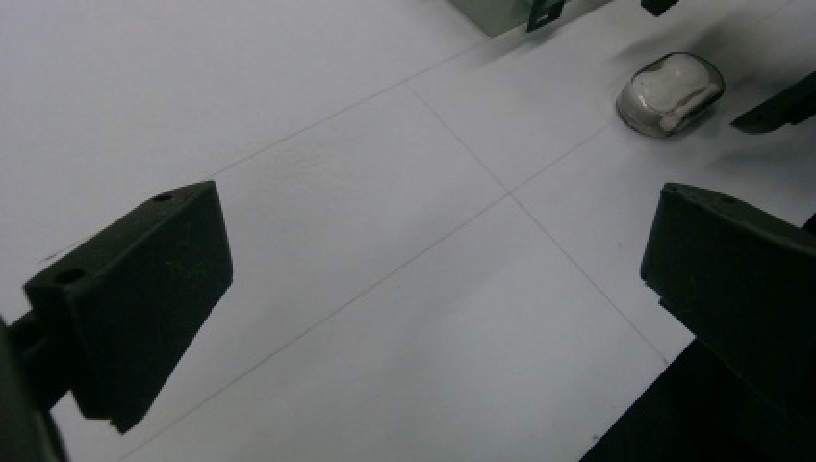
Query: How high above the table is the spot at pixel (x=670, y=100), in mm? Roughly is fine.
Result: 18
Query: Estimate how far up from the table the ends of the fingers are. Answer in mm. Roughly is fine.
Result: 88
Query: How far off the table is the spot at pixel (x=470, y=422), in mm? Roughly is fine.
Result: 0
